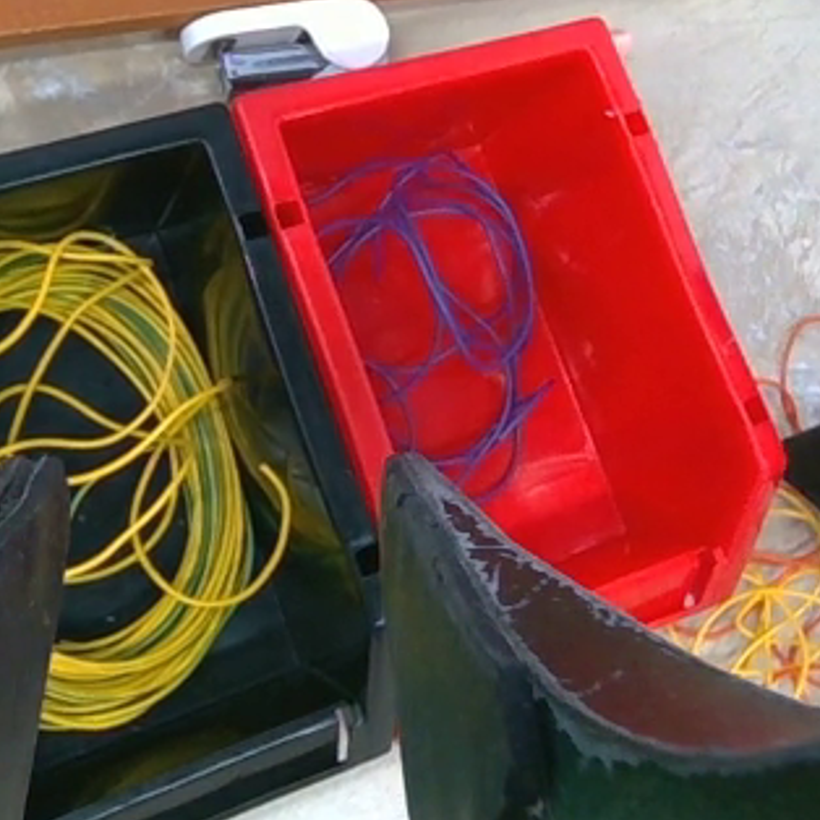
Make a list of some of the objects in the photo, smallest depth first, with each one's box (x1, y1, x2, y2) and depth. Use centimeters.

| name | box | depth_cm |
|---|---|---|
| red plastic bin | [232, 21, 783, 624] | 35.7 |
| purple cable | [311, 154, 551, 501] | 37.6 |

